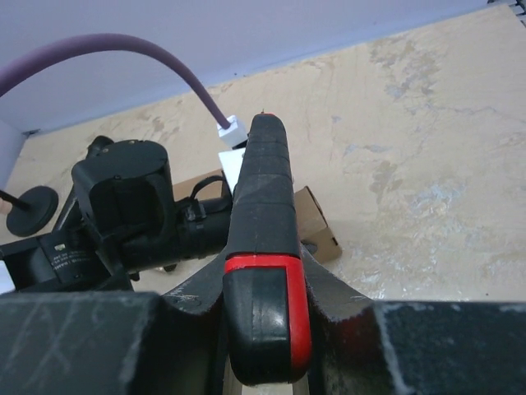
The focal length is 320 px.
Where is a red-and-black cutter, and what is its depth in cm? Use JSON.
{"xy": [264, 280], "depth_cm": 7.7}
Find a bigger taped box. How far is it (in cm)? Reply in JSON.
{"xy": [316, 234], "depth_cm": 36.3}
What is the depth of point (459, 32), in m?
0.575
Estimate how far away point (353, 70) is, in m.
0.604
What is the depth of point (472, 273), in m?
0.389
